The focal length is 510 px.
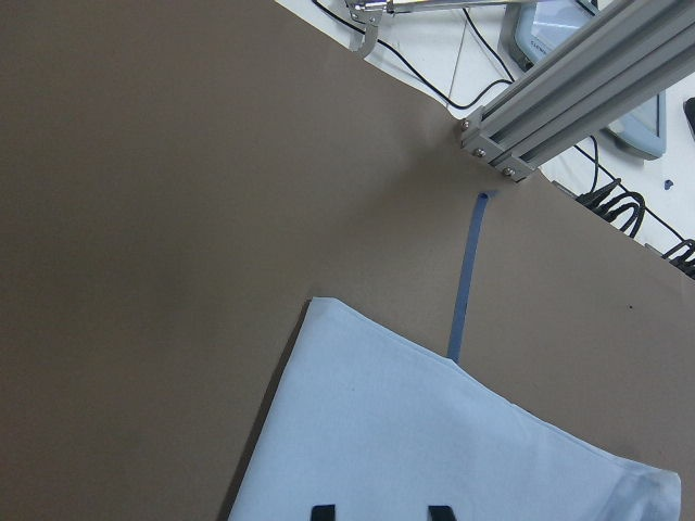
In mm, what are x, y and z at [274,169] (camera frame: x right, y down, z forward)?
(-48, -61, 328)

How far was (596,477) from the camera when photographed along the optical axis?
1.231ft

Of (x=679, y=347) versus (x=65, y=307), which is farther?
(x=679, y=347)

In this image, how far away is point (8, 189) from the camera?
0.250 meters

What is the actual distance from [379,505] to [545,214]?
0.287 metres

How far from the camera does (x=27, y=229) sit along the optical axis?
24.8cm

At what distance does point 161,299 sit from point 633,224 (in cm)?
51.4

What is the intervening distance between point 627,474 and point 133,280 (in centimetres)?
38.5

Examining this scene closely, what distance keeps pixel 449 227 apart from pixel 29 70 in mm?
285

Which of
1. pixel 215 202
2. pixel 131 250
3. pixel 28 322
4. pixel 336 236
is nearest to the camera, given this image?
pixel 28 322

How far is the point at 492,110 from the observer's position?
0.398 m

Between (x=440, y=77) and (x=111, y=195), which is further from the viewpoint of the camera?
(x=440, y=77)

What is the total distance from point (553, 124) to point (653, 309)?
0.229 metres

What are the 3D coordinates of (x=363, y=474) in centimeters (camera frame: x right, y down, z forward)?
(0.9, 12.2, 29.0)

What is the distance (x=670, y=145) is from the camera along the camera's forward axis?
0.835 metres

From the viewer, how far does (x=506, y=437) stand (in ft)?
1.140

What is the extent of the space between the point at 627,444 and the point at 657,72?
0.281 metres

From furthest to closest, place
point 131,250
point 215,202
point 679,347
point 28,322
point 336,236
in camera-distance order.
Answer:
point 679,347 > point 336,236 > point 215,202 > point 131,250 > point 28,322

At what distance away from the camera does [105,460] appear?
23.3 cm

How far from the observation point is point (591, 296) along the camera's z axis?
17.38 inches

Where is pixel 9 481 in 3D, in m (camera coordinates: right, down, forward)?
(-0.144, 0.093, 0.213)

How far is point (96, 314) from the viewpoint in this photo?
0.823 ft

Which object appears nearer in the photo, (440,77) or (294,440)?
(294,440)
